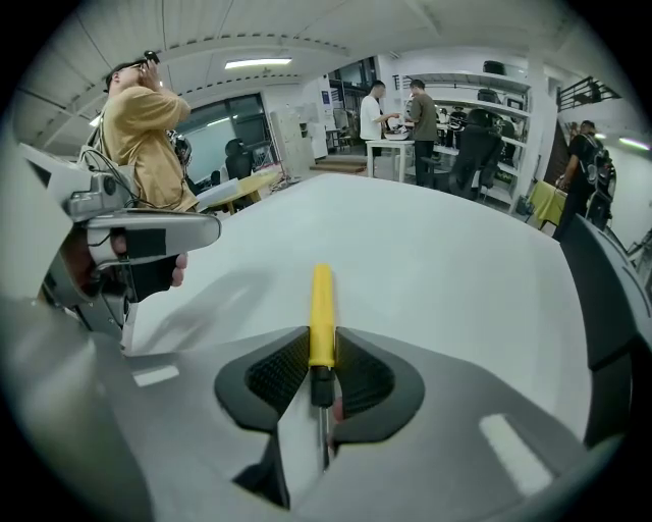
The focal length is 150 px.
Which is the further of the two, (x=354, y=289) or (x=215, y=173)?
(x=215, y=173)

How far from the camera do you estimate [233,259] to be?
0.726 ft

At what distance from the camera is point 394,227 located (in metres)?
0.211

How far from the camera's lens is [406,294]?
13.4 centimetres

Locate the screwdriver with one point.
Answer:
[323,301]

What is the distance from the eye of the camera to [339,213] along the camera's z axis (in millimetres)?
267

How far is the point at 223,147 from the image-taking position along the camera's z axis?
3.146m

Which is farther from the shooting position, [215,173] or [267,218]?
[215,173]

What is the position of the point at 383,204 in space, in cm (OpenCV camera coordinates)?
(11.2, -9.0, 26.5)

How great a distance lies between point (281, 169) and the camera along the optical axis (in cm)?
369.0

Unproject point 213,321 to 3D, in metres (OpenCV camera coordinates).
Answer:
(-0.124, 0.078, 0.144)

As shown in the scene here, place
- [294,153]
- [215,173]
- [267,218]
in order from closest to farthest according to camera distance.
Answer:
[267,218] < [215,173] < [294,153]

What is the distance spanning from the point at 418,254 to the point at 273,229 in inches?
9.05

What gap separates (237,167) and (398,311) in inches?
84.48

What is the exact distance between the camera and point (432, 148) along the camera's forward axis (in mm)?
1503

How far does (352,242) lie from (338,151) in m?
5.835

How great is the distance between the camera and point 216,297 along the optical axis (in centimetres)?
17.1

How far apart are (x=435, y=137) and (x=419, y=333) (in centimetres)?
240.4
